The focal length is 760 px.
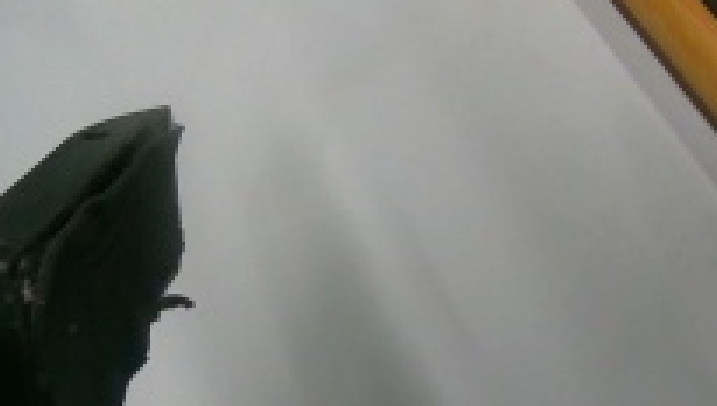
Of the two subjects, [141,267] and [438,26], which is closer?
[141,267]

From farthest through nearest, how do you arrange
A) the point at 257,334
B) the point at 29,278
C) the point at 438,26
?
the point at 438,26 → the point at 257,334 → the point at 29,278

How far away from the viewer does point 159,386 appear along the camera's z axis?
0.155 meters

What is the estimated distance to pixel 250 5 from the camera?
0.191 metres

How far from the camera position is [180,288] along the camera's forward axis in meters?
0.163

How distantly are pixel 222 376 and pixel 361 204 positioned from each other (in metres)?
0.046

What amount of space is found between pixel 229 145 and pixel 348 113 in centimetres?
2.8

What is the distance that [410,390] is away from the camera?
0.506ft

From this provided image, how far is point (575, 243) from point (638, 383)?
3.1 cm

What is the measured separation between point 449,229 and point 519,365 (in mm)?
32

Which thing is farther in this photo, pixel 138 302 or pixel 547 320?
pixel 547 320

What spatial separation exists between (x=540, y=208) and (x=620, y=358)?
3.5 cm

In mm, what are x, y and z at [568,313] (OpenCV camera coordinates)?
(44, 23, 160)

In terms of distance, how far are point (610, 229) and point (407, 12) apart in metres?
0.073

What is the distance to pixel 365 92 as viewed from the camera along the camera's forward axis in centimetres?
18.1

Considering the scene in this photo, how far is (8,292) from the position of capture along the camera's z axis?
0.065m

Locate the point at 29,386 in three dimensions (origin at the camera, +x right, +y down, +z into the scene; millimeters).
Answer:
(-28, 15, 68)

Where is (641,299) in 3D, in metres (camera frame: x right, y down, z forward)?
(0.060, 0.020, 0.160)

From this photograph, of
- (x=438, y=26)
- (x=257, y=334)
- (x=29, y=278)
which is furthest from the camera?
(x=438, y=26)

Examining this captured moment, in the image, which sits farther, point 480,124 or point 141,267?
point 480,124

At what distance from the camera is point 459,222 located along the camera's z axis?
0.550 feet

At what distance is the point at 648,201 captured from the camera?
6.66 inches

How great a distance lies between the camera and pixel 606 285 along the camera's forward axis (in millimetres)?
162
